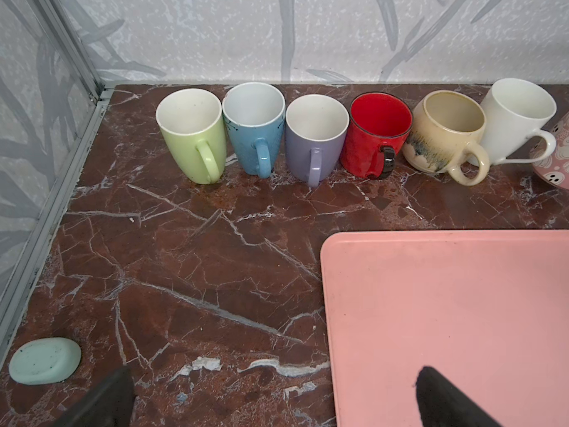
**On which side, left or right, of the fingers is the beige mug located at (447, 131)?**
Right.

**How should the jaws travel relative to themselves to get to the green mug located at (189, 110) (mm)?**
Left: 122 millimeters, up: 45 millimeters and forward: 350 millimeters.

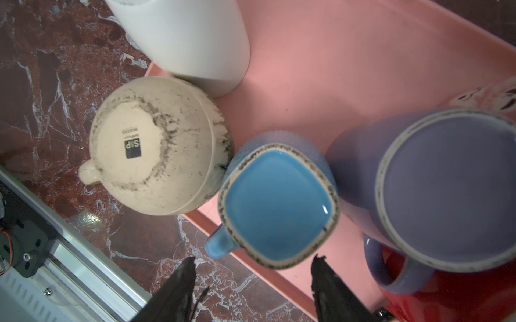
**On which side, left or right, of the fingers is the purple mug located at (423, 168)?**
Right.

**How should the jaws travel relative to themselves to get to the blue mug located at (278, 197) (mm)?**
Right: 11 millimeters, up: 37 millimeters and forward: 5 millimeters.

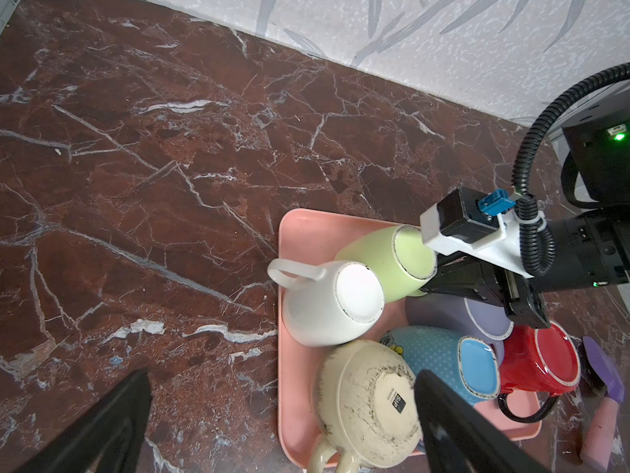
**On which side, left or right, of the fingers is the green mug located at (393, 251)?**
Right.

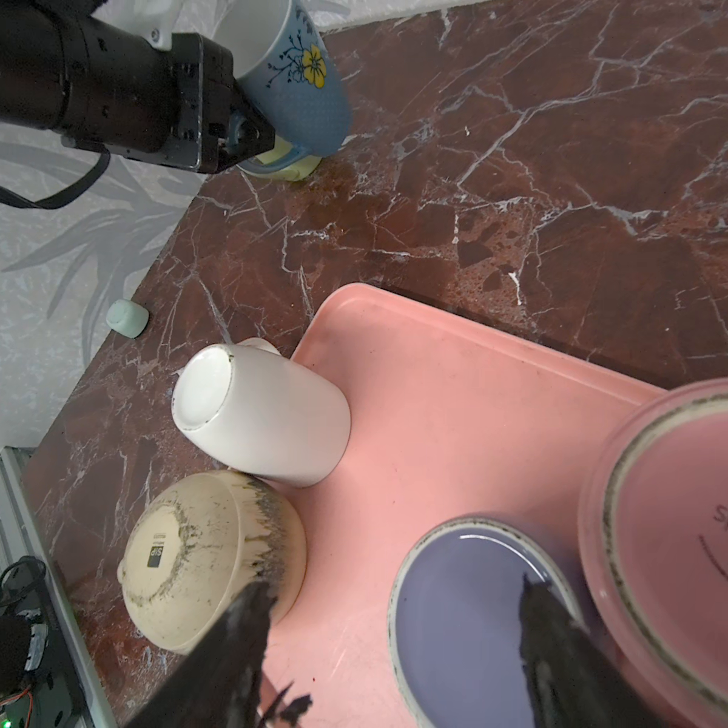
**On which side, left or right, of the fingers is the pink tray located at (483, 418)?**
Right.

